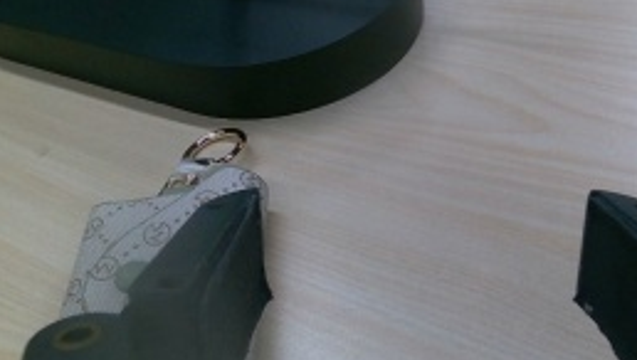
[request] Is it the case that the point at x=620, y=324 lies farther from the camera than the point at x=532, y=35?
(A) No
(B) Yes
[reply] (A)
[request] So how far away from us is the point at x=23, y=341 in this picture?
(A) 0.04 m
(B) 0.09 m
(C) 0.19 m
[reply] (C)
[request] How far is the point at x=369, y=48 from where the picture was taken?
(A) 0.23 m
(B) 0.34 m
[reply] (A)
[request] Distance from camera: which is greater, the point at x=203, y=122 or the point at x=161, y=287?
(A) the point at x=161, y=287
(B) the point at x=203, y=122
[reply] (B)
[request] What depth would a depth sensor at the camera report for the point at x=418, y=299?
(A) 0.17 m
(B) 0.11 m
[reply] (A)
[request] Determine the distance from the point at x=369, y=48 to the point at x=23, y=341.
(A) 0.17 m
(B) 0.28 m
[reply] (A)
